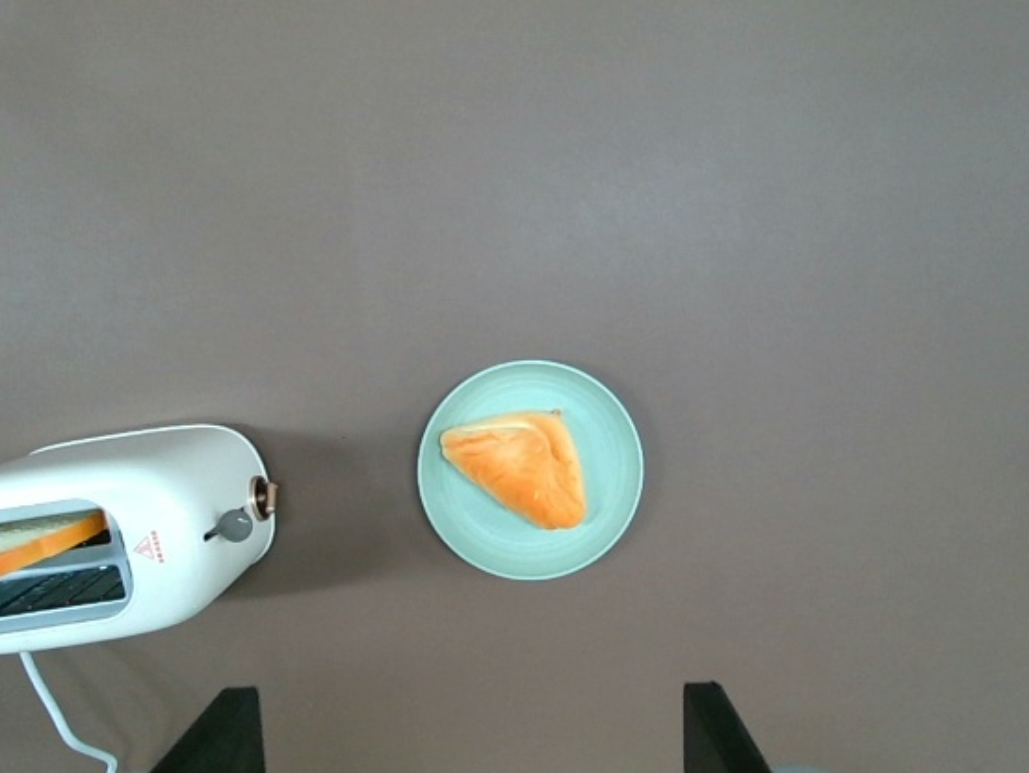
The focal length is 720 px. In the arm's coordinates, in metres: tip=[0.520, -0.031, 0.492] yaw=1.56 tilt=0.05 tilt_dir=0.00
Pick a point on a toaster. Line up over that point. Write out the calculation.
Toaster: at (184, 495)
Spot straight below the gripper: (515, 397)
Error right in the image ~ -0.236 m
Error up in the image ~ -0.049 m
Image right, in the arm's axes = (cos(yaw), sin(yaw)) = (cos(1.56), sin(1.56)) = (0.011, 1.000)
Image up, in the arm's axes = (-sin(yaw), cos(yaw)) = (-1.000, 0.011)
Move = error right * image right + error up * image up = -0.236 * (0.011, 1.000) + (-0.049) * (-1.000, 0.011) = (0.046, -0.237) m
Goal = tip + move = (0.520, -0.031) + (0.046, -0.237) = (0.566, -0.268) m
Distance to move = sqrt(0.046**2 + (-0.237)**2) = 0.241 m
Lined up to begin with (within 0.02 m)? 0.241 >= 0.02, so no
